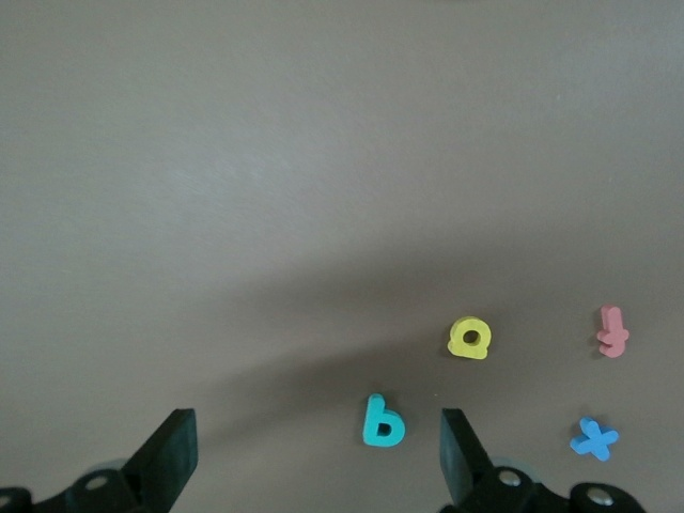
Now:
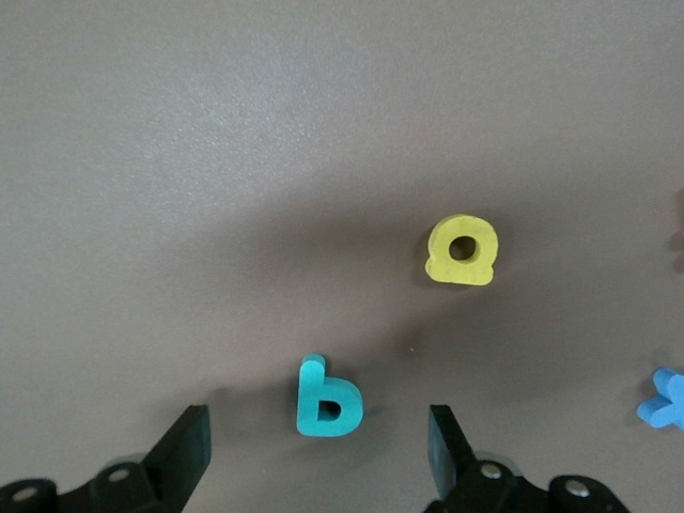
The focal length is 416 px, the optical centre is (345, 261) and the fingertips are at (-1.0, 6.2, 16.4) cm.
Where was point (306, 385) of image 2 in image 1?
[371, 412]
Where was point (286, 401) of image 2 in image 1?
[357, 421]
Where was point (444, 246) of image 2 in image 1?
[460, 335]
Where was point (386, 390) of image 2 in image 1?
[419, 420]
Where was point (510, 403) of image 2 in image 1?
[494, 434]
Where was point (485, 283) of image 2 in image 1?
[482, 358]
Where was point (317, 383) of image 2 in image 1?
[379, 412]
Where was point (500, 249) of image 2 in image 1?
[492, 339]
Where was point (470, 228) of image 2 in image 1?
[476, 326]
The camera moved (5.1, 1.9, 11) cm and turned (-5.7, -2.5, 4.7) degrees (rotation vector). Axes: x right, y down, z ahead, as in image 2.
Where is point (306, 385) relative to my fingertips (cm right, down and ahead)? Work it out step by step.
Match in image 1: (371, 412)
Lens distortion: small
Corrected for the turn = (371, 412) rotated by (5.7, 2.5, -4.7) degrees = (399, 364)
Shift in x = 399 − 306 = 93 px
Pixels from centre = 399 − 345 = 54 px
Depth = (focal length × move right − pixels from centre × move ahead) / shift = (416 × 5.1 − 54 × 11) / 93 = (2121.6 − 594) / 93 = 1527.6 / 93 = 16.4 cm
Right of the camera = (x − centre x) × depth / focal length = (306 − 345) × 16.4 / 416 = -1.5 cm
Down from the camera = (y − centre y) × depth / focal length = (385 − 261) × 16.4 / 416 = 4.9 cm
Offset = (right, down, depth) − fingertips = (-1.5, 4.9, 16.4) − (-1.0, 6.2, 16.4) = (-0.5, -1.3, 0.0) cm
Would the fingertips close on that exact spot? maybe
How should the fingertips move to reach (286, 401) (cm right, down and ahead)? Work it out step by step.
Match in image 1: (357, 421)
Lens distortion: small
Corrected for the turn = (357, 421) rotated by (5.7, 2.5, -4.7) degrees = (386, 373)
Shift in x = 386 − 286 = 100 px
Pixels from centre = 386 − 345 = 41 px
Depth = (focal length × move right − pixels from centre × move ahead) / shift = (416 × 5.1 − 41 × 11) / 100 = (2121.6 − 451) / 100 = 1670.6 / 100 = 16.7 cm
Right of the camera = (x − centre x) × depth / focal length = (286 − 345) × 16.7 / 416 = -2.4 cm
Down from the camera = (y − centre y) × depth / focal length = (401 − 261) × 16.7 / 416 = 5.6 cm
Offset = (right, down, depth) − fingertips = (-2.4, 5.6, 16.7) − (-1.0, 6.2, 16.4) = (-1.4, -0.6, 0.3) cm
Would the fingertips close on that exact spot? yes
